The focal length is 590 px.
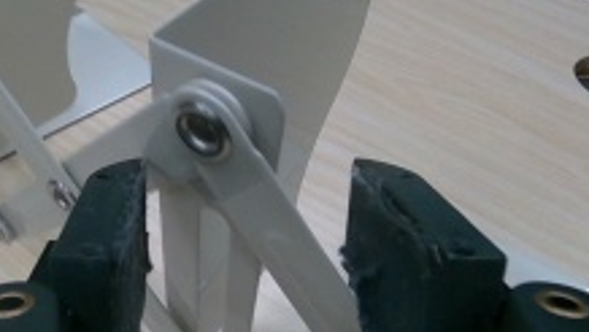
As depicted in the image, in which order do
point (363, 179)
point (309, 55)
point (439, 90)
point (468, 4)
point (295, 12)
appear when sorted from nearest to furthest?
point (363, 179) < point (295, 12) < point (309, 55) < point (439, 90) < point (468, 4)

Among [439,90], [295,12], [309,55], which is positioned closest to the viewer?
[295,12]

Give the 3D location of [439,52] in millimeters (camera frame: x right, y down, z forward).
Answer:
(84, -67, 367)

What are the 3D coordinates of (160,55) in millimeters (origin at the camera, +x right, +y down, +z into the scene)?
(-20, -17, 87)

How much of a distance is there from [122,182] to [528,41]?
0.35 m

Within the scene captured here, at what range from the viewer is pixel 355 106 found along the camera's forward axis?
0.32 meters

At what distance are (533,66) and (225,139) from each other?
326mm

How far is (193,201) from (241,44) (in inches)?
1.47

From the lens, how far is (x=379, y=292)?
0.09 metres

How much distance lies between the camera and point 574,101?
35.0 cm

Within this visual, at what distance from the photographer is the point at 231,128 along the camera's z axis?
82 millimetres

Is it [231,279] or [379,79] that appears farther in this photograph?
[379,79]

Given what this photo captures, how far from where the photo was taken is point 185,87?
0.273ft

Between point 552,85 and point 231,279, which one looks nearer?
point 231,279

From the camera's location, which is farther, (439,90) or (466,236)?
(439,90)

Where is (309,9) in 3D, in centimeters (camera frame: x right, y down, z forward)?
(0.3, -4.0, 15.2)

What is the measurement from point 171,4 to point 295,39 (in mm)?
247

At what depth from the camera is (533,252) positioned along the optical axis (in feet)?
0.89

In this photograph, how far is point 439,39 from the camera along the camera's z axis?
0.38 m

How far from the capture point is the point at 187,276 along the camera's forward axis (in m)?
0.12

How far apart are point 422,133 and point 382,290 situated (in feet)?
0.78

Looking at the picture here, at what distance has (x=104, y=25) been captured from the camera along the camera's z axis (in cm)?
34.7

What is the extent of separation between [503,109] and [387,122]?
0.07 m
